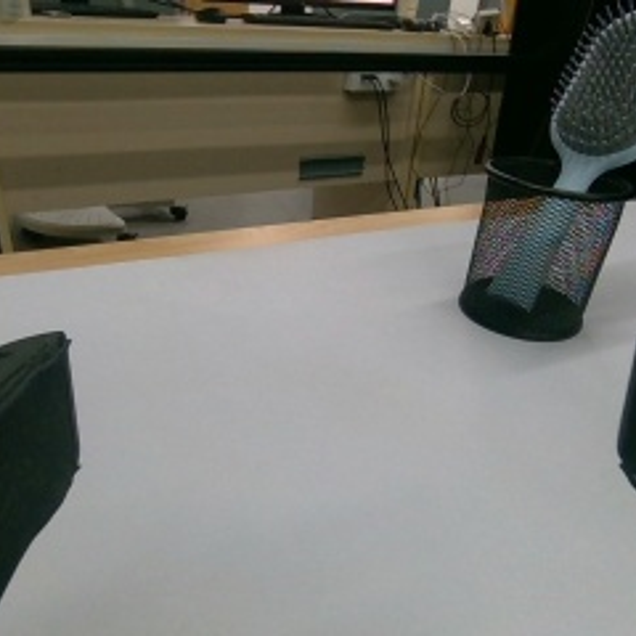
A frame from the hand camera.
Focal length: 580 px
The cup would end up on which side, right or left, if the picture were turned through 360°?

Right

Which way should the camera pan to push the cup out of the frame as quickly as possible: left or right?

Left

